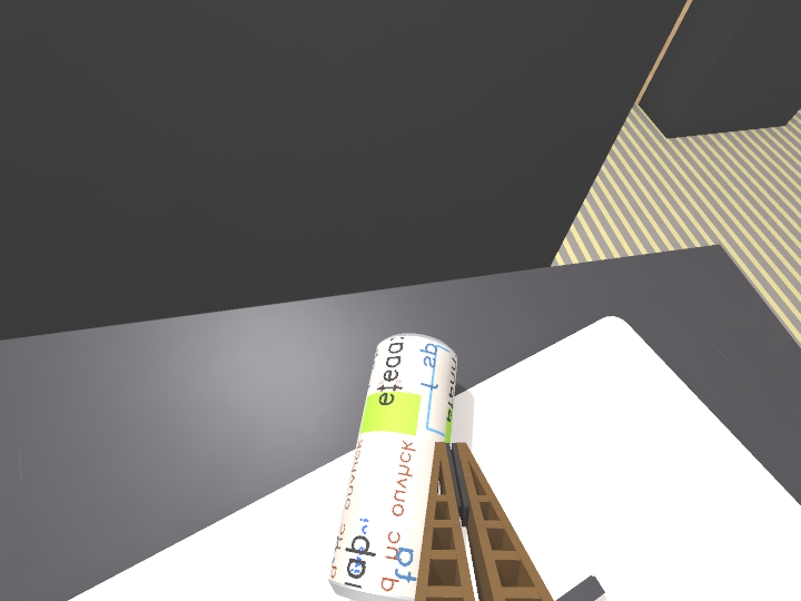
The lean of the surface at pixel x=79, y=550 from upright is 90°.
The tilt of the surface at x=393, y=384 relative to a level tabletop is 22°.
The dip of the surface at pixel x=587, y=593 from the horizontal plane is 0°.
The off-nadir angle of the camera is 33°.
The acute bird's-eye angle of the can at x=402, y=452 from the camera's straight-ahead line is 9°.
